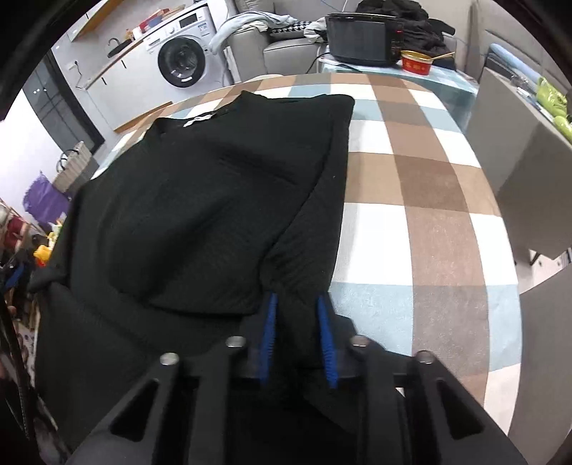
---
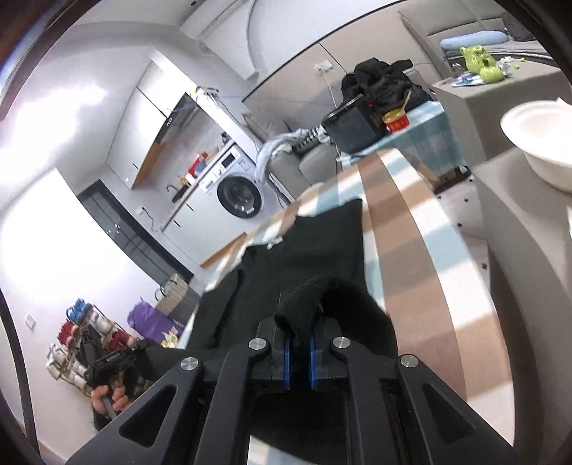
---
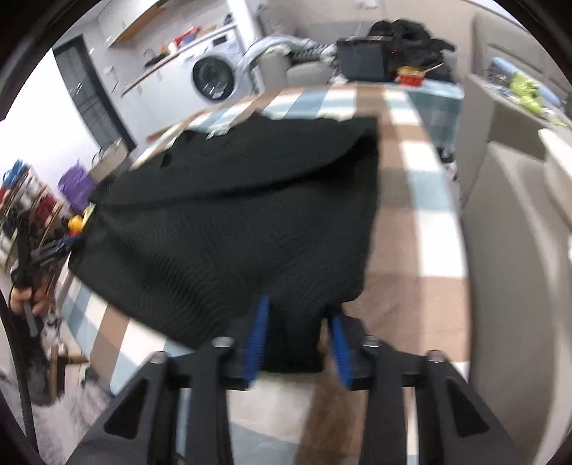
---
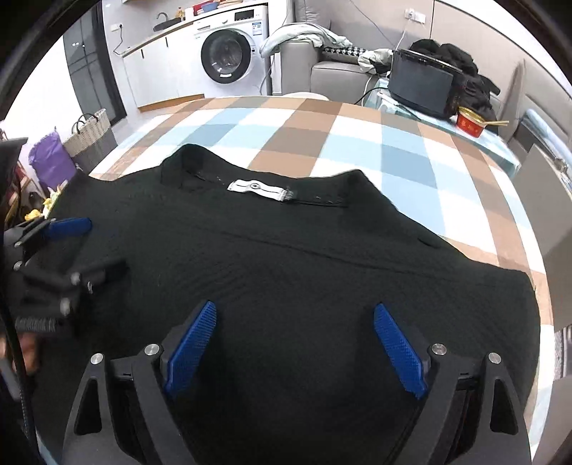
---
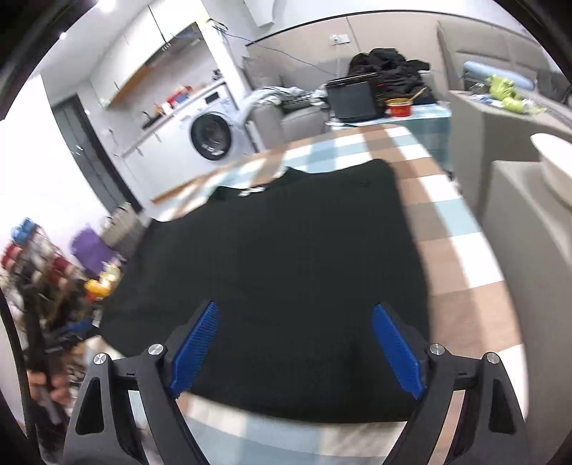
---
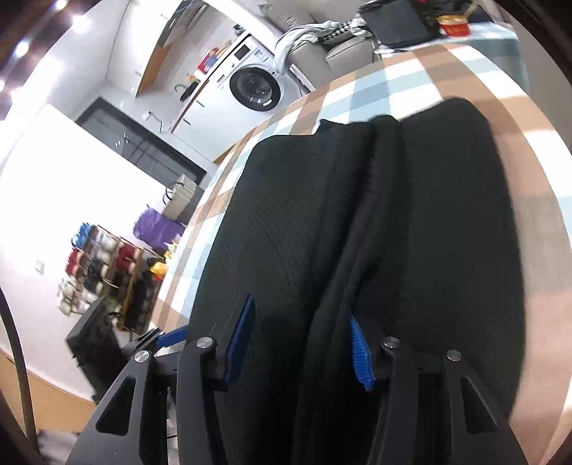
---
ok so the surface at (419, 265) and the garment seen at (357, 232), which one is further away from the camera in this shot the garment seen at (357, 232)
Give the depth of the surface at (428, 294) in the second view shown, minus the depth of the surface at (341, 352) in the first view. 124 mm
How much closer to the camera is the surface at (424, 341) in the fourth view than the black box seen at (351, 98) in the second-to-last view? 775 mm
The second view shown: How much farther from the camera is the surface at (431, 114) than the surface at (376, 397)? 673 mm
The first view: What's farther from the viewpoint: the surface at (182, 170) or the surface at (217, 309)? the surface at (182, 170)
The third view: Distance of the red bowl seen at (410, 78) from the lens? 631 mm
